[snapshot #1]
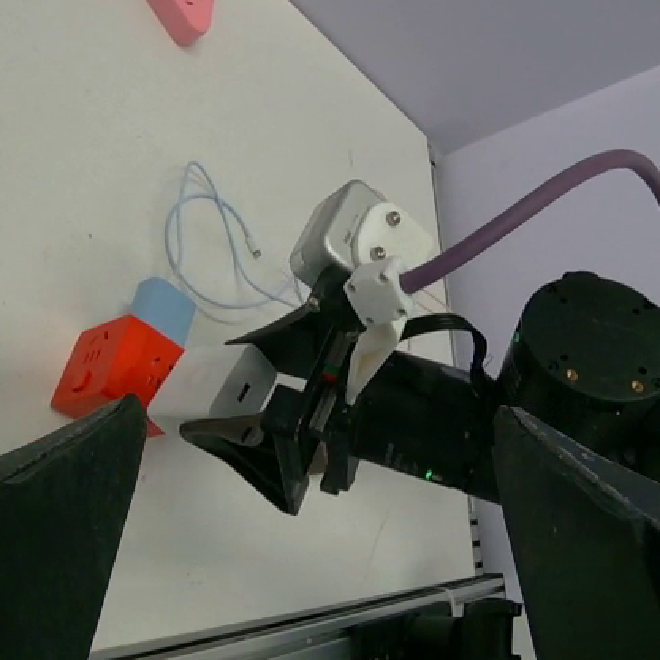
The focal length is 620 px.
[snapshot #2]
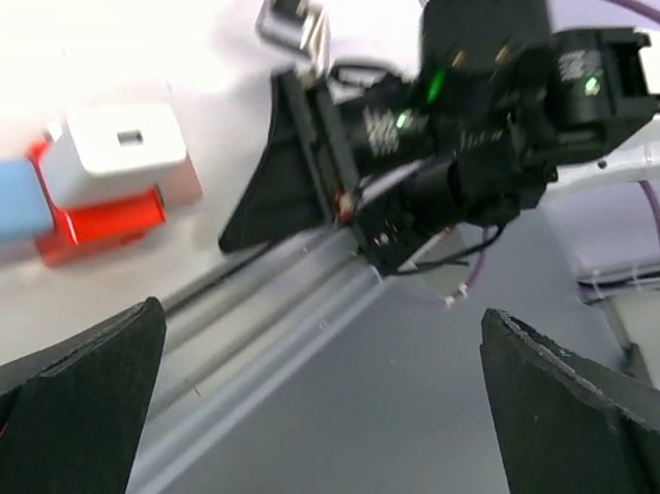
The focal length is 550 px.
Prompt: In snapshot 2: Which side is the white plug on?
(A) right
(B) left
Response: B

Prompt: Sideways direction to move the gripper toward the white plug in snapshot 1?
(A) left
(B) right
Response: A

